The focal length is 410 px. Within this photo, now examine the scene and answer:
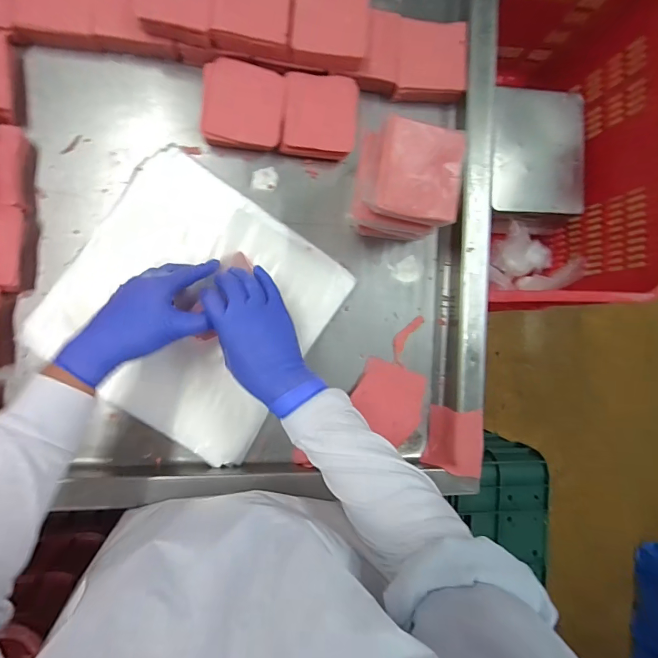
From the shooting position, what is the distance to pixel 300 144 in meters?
0.527

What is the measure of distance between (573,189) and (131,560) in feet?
2.879

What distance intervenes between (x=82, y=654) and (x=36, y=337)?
386 millimetres

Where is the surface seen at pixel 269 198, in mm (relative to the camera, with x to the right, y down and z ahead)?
(-79, -173, 541)

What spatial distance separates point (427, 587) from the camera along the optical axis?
0.305 metres

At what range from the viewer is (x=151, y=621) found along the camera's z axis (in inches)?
8.65

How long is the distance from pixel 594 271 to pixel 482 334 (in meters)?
0.419

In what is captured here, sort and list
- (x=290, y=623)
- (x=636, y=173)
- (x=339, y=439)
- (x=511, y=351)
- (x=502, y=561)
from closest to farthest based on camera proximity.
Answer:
(x=290, y=623) → (x=502, y=561) → (x=339, y=439) → (x=636, y=173) → (x=511, y=351)

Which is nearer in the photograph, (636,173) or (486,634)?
(486,634)

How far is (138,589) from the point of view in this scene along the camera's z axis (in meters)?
0.237

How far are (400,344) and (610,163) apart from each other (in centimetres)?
57.3

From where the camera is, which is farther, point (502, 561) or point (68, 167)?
point (68, 167)

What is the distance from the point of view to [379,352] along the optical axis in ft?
1.831

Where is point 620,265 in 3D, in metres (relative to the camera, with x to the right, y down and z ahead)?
(0.525, -0.115, 0.733)

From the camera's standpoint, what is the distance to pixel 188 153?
50.7 cm

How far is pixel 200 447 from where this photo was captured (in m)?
0.503

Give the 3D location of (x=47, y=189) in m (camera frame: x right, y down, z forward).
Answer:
(-0.342, -0.170, 0.495)

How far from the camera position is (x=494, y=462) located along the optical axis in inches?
34.46

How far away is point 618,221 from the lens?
29.09 inches

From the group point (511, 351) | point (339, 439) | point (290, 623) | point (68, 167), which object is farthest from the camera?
point (511, 351)

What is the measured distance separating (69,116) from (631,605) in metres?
2.228

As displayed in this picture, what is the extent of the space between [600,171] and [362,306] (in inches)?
23.27

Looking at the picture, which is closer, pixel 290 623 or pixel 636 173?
pixel 290 623
